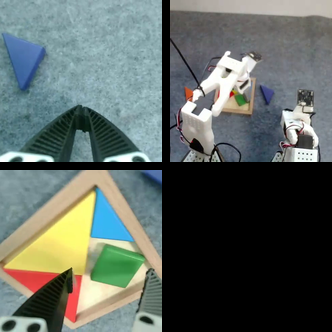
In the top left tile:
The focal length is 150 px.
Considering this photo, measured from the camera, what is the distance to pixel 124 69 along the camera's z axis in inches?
5.87

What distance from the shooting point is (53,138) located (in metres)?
0.091

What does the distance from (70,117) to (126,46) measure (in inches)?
3.67

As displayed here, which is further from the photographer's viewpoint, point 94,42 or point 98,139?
point 94,42

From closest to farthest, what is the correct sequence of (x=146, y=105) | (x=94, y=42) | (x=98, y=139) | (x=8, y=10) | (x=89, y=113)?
1. (x=98, y=139)
2. (x=89, y=113)
3. (x=146, y=105)
4. (x=94, y=42)
5. (x=8, y=10)

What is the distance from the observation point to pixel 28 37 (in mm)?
169

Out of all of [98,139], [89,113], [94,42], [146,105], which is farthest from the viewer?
[94,42]

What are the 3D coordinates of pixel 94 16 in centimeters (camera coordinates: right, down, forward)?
(1.5, -7.0, 16.7)

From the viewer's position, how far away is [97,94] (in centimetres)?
14.6

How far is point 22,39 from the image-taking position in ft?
0.555

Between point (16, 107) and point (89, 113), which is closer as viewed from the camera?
point (89, 113)

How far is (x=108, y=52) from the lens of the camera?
0.155m

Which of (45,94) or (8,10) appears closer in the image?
(45,94)

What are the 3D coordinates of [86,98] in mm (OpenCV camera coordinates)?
(5, 17, 146)

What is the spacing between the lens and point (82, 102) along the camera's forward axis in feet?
0.476

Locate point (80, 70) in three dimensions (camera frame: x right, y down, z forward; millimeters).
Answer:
(-1, -10, 153)

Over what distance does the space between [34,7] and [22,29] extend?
29mm

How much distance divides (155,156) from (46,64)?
0.133 m

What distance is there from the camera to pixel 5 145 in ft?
0.472

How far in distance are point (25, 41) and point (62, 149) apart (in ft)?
0.384

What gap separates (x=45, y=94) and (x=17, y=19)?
0.091m

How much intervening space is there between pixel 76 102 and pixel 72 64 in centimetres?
3.9

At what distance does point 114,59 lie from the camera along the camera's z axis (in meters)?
0.153
